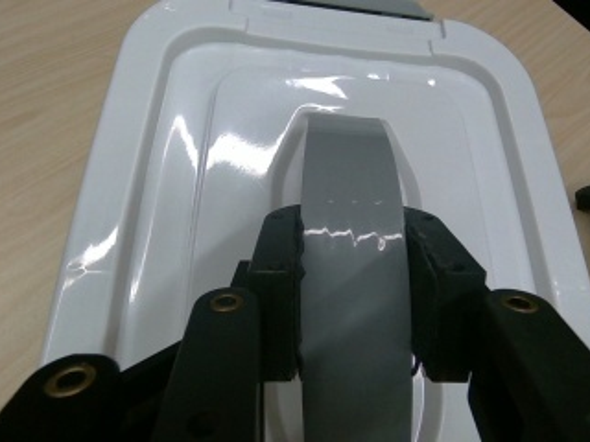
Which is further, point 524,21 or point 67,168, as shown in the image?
point 524,21

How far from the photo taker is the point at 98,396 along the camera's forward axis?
0.180 feet

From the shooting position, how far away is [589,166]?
0.325m

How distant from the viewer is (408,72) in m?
0.177

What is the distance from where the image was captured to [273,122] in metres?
0.164

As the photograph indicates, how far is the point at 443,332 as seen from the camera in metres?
0.076

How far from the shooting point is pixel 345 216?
9.5 centimetres

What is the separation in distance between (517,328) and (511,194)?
11.2cm

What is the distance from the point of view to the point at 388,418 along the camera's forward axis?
86 mm

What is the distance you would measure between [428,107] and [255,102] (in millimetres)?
75

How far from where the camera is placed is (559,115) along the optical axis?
1.123ft

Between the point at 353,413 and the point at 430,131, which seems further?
the point at 430,131

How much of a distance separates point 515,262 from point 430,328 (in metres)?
0.081

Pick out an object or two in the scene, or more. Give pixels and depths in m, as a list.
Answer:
- grey handle (349, 240): 0.092 m

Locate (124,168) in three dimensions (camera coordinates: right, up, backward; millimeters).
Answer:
(-53, 16, -127)

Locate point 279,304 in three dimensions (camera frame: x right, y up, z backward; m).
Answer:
(-0.003, -0.016, -0.076)

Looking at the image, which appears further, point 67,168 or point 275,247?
point 67,168

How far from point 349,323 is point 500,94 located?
5.44 inches
